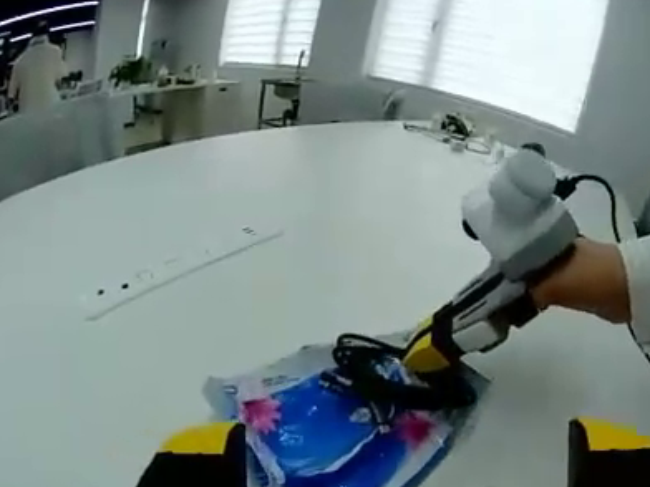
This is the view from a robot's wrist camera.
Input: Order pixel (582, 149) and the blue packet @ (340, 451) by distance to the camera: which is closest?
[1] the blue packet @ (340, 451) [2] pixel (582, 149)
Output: 1
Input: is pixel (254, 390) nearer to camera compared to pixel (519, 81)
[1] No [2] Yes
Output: 2
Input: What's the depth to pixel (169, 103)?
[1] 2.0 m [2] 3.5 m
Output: 2
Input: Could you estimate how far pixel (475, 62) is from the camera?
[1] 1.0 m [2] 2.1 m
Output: 2
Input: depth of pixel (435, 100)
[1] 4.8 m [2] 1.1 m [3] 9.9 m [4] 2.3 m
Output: 4
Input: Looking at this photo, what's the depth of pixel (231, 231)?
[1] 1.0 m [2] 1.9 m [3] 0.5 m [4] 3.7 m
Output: 3
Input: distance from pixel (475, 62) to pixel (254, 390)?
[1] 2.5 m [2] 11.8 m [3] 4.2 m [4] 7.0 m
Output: 1
